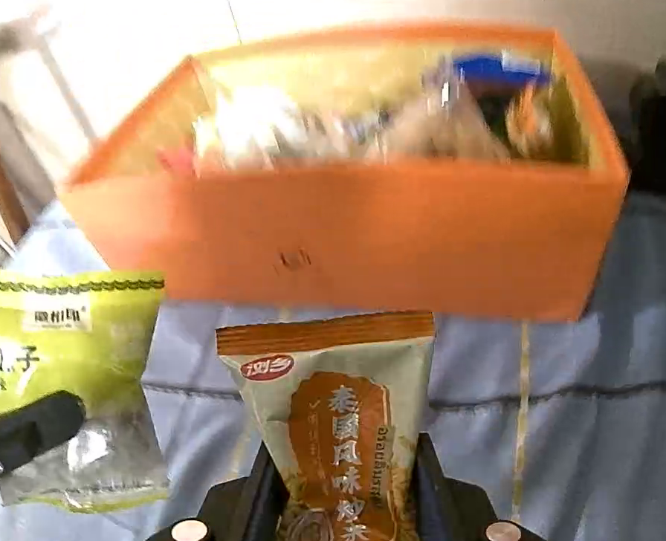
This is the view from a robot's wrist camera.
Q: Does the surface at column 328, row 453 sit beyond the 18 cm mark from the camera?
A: nope
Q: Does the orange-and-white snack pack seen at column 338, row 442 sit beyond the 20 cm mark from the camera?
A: nope
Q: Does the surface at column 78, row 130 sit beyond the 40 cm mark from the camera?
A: yep
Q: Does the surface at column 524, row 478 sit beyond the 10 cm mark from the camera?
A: yep
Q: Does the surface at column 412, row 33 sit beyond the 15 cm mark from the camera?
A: yep
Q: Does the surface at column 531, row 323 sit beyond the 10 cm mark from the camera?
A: yep
